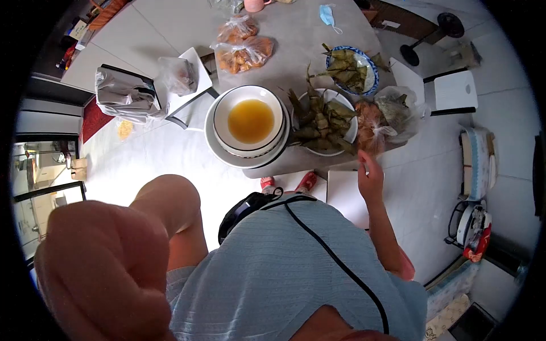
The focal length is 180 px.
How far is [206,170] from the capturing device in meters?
1.413

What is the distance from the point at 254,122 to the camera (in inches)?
18.45

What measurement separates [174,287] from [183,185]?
0.135 metres

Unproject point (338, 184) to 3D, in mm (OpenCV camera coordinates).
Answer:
(343, 53, 994)

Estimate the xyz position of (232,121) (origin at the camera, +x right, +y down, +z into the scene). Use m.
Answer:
(-0.134, -0.154, 0.472)

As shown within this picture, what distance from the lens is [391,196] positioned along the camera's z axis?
1474 mm

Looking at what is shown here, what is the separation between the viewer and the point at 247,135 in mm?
486

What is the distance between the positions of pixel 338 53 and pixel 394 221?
1644 mm

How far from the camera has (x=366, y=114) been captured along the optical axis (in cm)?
56.7

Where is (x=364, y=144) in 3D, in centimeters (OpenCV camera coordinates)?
(30.5, -11.1, 57.5)

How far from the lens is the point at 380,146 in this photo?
1.930ft

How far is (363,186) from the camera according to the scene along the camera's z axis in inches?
15.60

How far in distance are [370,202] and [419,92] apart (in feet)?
4.904

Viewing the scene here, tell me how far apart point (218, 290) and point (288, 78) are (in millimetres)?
666

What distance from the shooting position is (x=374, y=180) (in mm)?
386

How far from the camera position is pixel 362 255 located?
0.244 m
